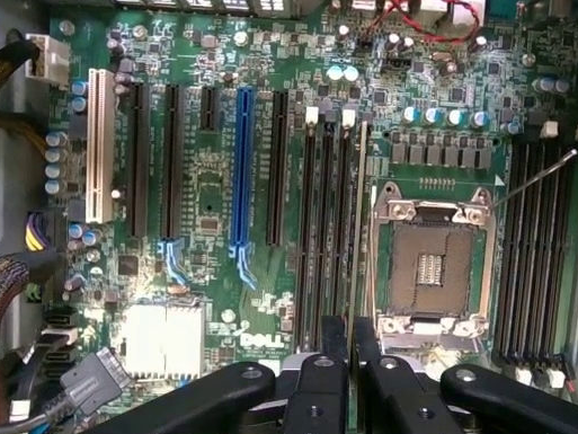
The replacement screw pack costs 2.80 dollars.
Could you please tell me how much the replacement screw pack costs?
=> The replacement screw pack costs 2.80 dollars.
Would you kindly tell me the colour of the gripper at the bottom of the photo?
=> Black
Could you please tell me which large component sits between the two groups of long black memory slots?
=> The CPU socket
Depth to the processor socket at (x=433, y=266), please. In inches, please.
=> The processor socket at (x=433, y=266) has a depth from the camera of 10.5 in.
How far does the motherboard at (x=207, y=189) lie from the point of view of this shot, in inches?
=> Judging by eye, the motherboard at (x=207, y=189) is 10.4 in from the camera.
Give me the direct distance from the motherboard at (x=207, y=189) to the processor socket at (x=433, y=266). In inches, please.
=> The distance from the motherboard at (x=207, y=189) to the processor socket at (x=433, y=266) is 5.6 in.
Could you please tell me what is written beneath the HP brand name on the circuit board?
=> The brand name printed on the board is DELL, not HP.
Less than 6 in between the lens and the surface at (x=460, y=398)? (Y/N)
=> Y
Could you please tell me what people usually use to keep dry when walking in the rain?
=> An umbrella
